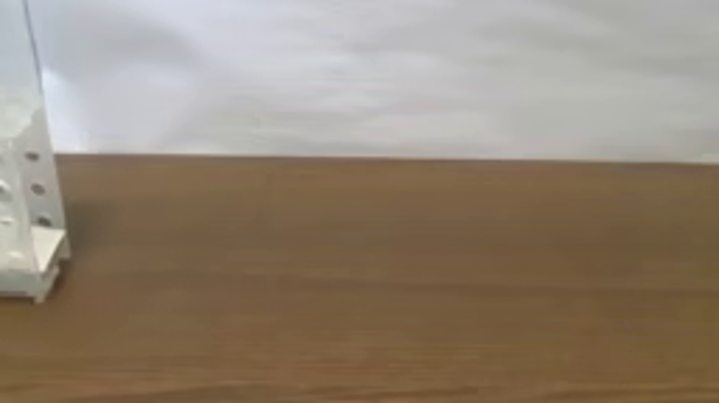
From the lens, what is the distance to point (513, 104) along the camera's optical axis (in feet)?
2.04

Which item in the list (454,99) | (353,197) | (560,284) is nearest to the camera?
(560,284)

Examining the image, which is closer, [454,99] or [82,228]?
[82,228]

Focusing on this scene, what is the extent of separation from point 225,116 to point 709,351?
13.72 inches

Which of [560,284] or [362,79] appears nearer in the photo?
[560,284]

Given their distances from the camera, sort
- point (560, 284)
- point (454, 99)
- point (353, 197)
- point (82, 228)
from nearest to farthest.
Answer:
point (560, 284) < point (82, 228) < point (353, 197) < point (454, 99)

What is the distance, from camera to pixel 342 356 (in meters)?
0.43

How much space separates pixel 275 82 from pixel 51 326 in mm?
239

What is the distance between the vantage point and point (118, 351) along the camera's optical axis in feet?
1.40

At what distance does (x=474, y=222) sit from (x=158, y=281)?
0.19 m

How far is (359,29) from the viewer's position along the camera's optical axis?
23.69 inches

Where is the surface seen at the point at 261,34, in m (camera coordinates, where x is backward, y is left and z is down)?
(-0.603, 0.062, -0.104)

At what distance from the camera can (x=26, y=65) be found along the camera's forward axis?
0.61 metres

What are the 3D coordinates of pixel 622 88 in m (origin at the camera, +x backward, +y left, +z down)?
(-0.616, -0.175, -0.074)

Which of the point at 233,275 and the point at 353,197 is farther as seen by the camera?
the point at 353,197

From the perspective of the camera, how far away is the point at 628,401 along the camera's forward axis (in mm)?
399

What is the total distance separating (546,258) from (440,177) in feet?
0.39

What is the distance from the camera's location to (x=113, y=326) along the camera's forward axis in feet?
1.47

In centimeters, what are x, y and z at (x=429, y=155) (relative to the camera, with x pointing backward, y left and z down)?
(-63.9, -4.8, -3.0)

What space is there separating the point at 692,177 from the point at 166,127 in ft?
1.16

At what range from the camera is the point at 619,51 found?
605mm

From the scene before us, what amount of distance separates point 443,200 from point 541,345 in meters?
0.16

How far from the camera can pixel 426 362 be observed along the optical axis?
1.391 ft
